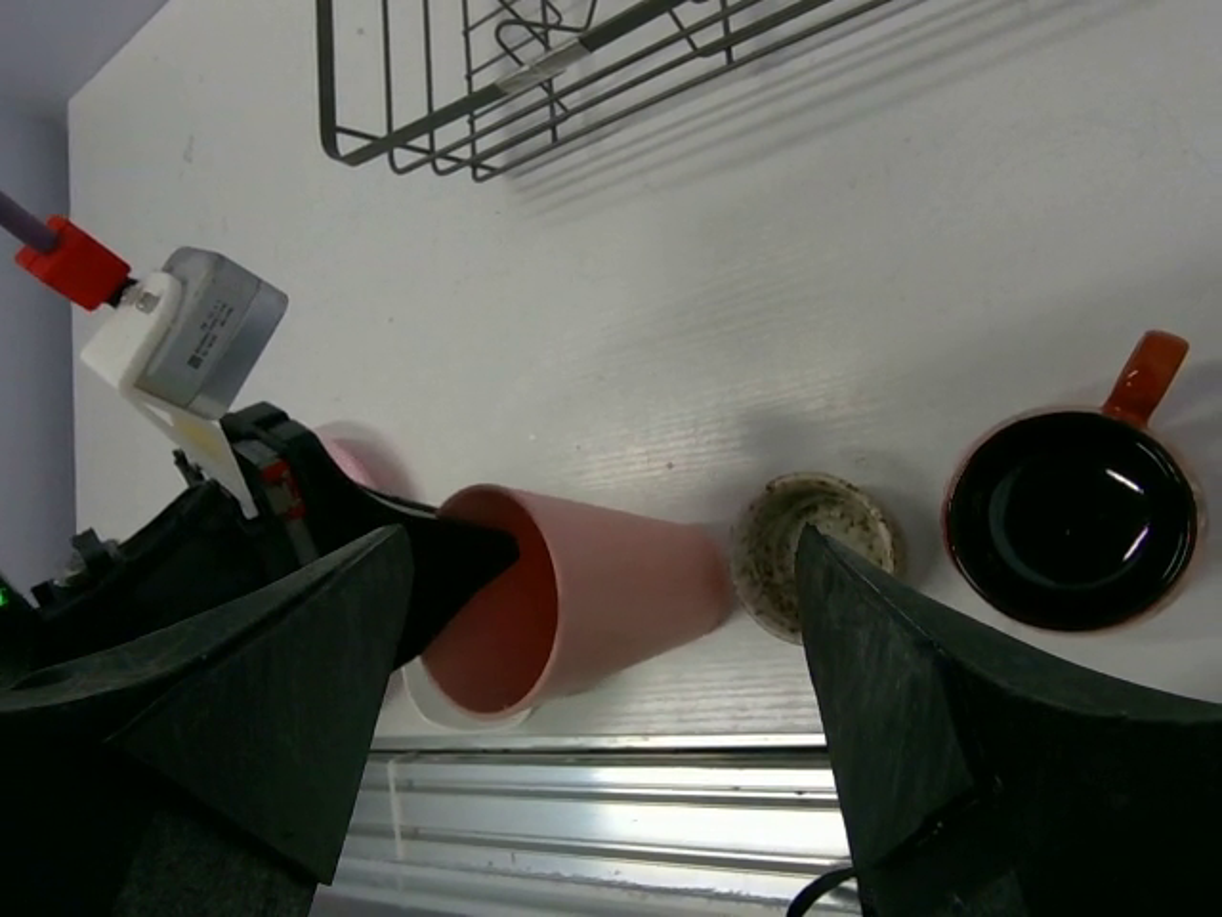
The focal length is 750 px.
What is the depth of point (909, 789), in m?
0.089
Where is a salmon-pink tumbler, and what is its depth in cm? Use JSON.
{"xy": [602, 583], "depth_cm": 27.7}
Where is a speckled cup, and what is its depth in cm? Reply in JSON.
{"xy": [770, 547], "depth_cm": 34.8}
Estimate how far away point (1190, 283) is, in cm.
27.9
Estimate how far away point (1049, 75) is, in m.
0.309
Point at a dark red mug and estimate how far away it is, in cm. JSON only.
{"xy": [1074, 512], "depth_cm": 28.1}
